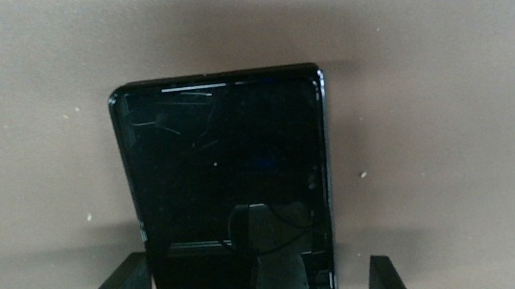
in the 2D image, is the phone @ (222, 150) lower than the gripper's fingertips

no

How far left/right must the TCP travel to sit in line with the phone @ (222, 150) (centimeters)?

left: 1.1 cm

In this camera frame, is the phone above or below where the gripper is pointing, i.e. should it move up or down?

up

